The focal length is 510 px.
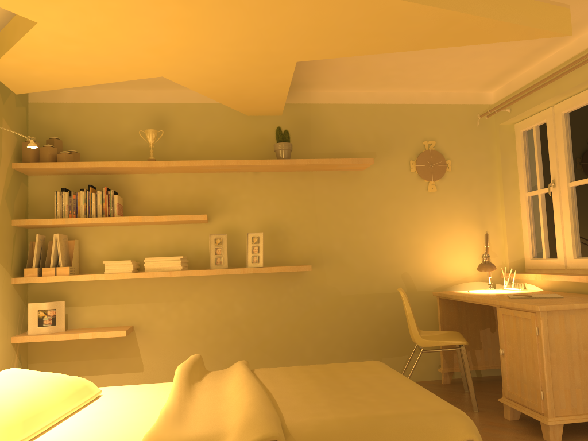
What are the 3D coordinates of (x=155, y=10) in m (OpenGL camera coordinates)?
(-0.62, 0.94, -2.27)

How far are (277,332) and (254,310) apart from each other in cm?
25

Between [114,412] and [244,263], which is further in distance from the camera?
[244,263]

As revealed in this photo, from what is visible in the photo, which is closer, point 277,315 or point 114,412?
point 114,412

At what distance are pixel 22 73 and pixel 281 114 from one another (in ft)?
5.89

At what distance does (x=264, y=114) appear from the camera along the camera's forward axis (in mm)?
3948

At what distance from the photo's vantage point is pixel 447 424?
1854mm

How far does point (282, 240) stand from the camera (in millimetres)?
4066

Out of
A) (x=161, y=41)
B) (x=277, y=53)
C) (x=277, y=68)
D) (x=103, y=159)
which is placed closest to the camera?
(x=161, y=41)

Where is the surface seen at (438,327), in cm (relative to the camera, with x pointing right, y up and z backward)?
(115, -85, -404)

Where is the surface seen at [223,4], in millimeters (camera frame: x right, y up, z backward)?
(-310, 954, -2247)

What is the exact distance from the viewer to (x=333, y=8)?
233cm

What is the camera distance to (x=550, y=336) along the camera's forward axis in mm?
2757

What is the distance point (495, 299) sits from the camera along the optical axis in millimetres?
3204

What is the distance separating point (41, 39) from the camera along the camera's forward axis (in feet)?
8.27

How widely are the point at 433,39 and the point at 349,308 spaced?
7.20 ft

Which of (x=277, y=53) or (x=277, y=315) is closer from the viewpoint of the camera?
(x=277, y=53)

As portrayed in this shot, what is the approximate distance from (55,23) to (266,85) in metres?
1.32

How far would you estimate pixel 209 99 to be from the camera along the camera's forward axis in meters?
4.08

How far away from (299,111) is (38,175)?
2.08 metres

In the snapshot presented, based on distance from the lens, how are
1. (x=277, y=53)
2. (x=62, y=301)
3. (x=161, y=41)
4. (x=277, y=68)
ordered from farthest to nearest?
(x=62, y=301) → (x=277, y=68) → (x=277, y=53) → (x=161, y=41)

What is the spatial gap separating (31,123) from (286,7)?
2.53 metres

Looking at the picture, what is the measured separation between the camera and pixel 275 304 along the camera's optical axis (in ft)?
13.2
